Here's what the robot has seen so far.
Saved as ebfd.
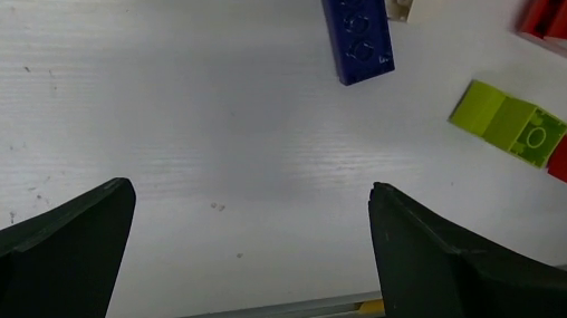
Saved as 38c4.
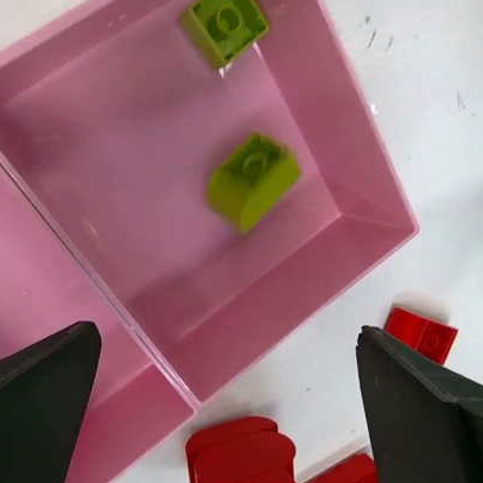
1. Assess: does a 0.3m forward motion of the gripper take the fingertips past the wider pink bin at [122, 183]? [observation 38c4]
yep
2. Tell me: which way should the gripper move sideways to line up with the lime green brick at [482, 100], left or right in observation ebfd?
right
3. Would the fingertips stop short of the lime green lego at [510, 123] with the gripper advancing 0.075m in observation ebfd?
yep
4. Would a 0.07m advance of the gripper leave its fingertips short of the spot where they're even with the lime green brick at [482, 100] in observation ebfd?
yep
